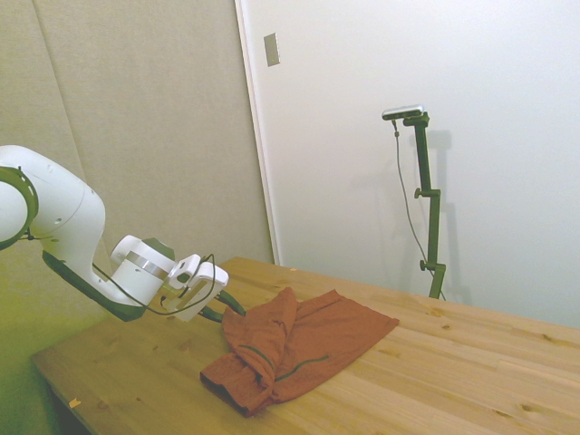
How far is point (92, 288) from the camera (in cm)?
64.8
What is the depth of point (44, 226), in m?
0.53
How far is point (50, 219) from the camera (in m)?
0.52
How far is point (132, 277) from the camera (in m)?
0.73
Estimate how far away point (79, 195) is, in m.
0.55
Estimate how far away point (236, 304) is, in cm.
91.7
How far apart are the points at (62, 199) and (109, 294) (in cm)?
23.2
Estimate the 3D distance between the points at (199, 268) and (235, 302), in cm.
13.8
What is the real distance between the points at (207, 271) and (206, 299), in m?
0.09
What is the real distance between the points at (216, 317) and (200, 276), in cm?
15.6
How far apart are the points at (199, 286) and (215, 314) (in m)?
0.11
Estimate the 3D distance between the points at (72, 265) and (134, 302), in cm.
16.5
